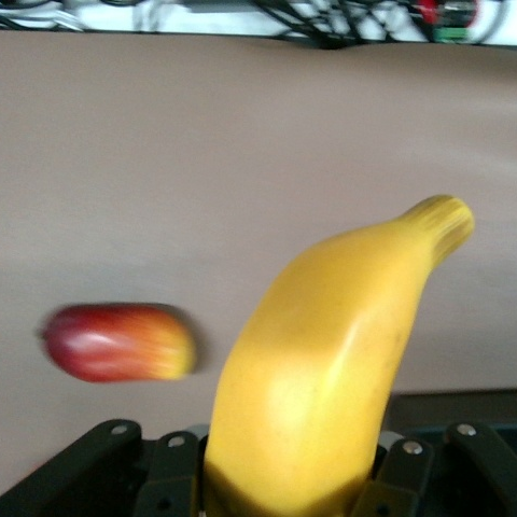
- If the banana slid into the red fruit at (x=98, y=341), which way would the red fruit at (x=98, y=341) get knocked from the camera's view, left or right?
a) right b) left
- b
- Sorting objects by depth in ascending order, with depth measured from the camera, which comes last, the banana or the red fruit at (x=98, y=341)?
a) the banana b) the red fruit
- b
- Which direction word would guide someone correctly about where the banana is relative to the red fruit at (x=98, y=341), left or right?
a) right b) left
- a
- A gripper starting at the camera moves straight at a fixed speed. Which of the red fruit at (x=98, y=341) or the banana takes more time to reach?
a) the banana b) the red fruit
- b
